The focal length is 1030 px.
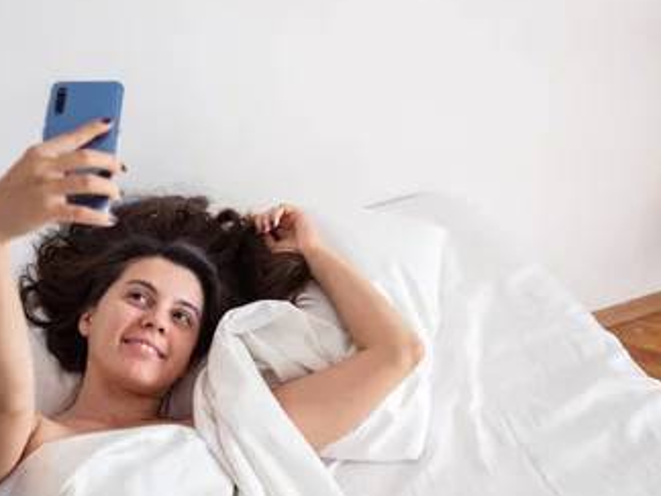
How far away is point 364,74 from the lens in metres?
1.57

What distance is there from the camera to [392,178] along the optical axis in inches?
67.1

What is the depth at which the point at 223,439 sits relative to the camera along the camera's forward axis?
119 centimetres

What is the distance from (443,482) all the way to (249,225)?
43cm

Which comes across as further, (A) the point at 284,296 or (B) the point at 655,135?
(B) the point at 655,135

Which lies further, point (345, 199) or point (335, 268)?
point (345, 199)

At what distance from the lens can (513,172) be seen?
1816 millimetres

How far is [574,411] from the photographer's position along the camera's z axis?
4.36ft

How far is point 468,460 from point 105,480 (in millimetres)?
451

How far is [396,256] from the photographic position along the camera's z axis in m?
1.45

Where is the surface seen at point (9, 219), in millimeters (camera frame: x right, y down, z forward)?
(-269, -24, 864)

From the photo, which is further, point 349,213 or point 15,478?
point 349,213

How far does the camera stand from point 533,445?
1.30 metres

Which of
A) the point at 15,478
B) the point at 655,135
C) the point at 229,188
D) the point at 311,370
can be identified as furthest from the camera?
the point at 655,135

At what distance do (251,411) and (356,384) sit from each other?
14cm

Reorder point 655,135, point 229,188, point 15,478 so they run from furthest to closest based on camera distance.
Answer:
point 655,135 → point 229,188 → point 15,478

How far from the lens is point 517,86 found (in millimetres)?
1715

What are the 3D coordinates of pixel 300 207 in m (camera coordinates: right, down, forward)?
(-0.04, -0.06, 1.55)

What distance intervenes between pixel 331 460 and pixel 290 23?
24.2 inches

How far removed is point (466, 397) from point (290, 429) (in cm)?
28

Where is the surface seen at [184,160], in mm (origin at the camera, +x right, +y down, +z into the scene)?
(-213, -128, 1509)

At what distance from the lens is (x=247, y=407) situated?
47.2 inches

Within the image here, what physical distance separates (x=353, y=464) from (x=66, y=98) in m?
0.59
